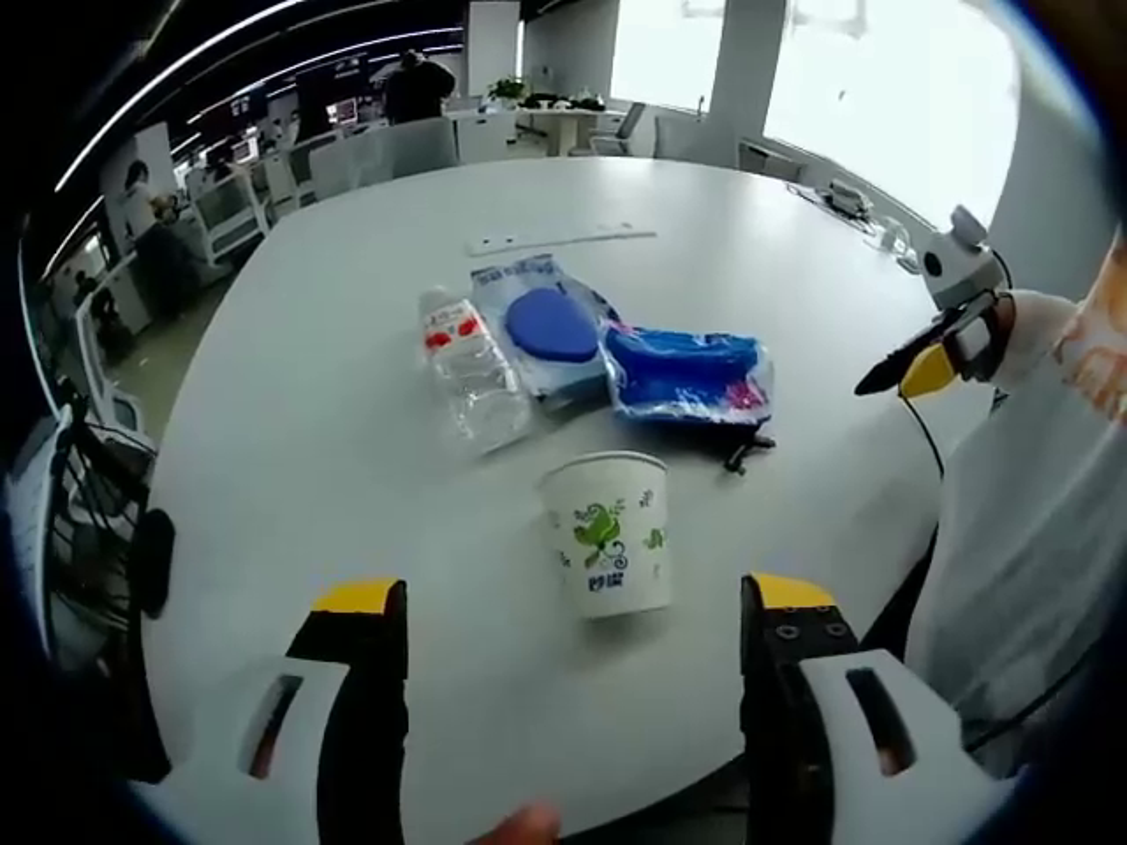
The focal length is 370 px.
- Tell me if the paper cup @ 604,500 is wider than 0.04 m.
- yes
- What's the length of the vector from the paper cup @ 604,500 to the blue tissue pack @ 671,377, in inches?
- about 4.9 in
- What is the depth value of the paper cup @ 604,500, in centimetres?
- about 17.9 cm
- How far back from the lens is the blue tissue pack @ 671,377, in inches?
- about 10.5 in
